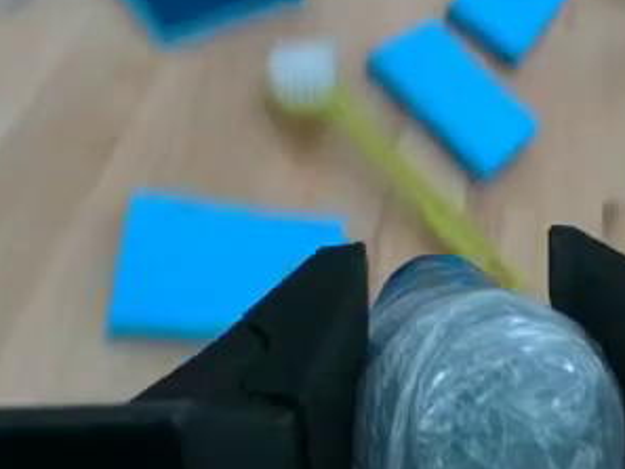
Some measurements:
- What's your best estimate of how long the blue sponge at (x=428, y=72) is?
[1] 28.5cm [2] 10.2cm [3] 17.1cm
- 2
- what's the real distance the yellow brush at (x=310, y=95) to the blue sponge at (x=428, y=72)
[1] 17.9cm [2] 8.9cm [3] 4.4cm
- 2
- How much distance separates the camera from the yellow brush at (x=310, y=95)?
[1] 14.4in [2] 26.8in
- 1
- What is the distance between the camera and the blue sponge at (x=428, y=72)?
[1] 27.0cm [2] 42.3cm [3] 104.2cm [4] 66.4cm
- 2
